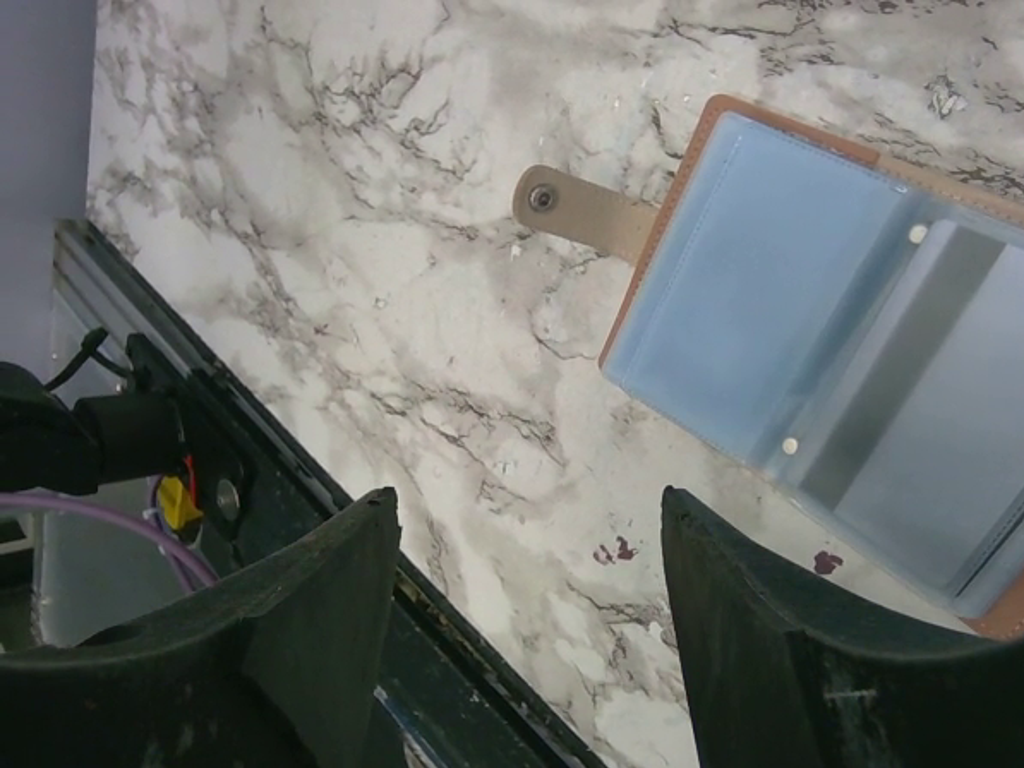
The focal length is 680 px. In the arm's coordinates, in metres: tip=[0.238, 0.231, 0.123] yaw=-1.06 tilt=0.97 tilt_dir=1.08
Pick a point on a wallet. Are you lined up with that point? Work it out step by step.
Wallet: pixel (863, 324)
Spot straight below the gripper: (720, 449)
Gap right in the picture ≈ 0.044 m
Gap up in the picture ≈ 0.041 m
Picture right, in the arm's axes = (cos(yaw), sin(yaw)) = (cos(-1.06), sin(-1.06)) = (0.489, -0.872)
Picture up, in the arm's axes = (-sin(yaw), cos(yaw)) = (0.872, 0.489)
Move = gap right × picture right + gap up × picture up = 0.044 × (0.489, -0.872) + 0.041 × (0.872, 0.489) = (0.057, -0.018) m
Goal = tip + move = (0.238, 0.231) + (0.057, -0.018) = (0.295, 0.213) m
Distance to move = √(0.057² + (-0.018)²) = 0.060 m
Lined up (within 0.02 m)? 0.060 ≥ 0.02, so no
